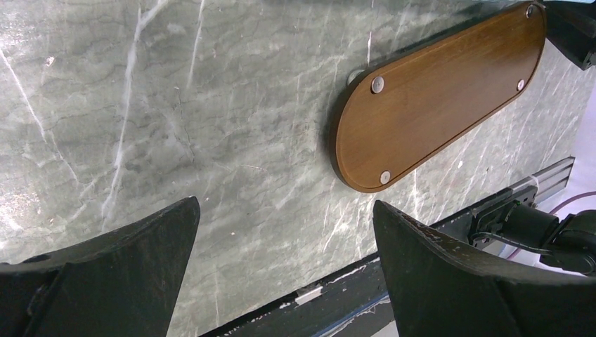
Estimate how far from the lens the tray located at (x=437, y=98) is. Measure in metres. It's about 0.264 m away.
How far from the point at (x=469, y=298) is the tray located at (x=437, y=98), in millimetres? I get 234 mm.
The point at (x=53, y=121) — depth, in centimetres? Estimated at 14.4 cm.
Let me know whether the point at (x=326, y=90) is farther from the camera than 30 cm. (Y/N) N
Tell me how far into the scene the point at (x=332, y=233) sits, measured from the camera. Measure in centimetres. Somewhere near 28.1 cm.
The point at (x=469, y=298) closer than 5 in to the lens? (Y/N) Y
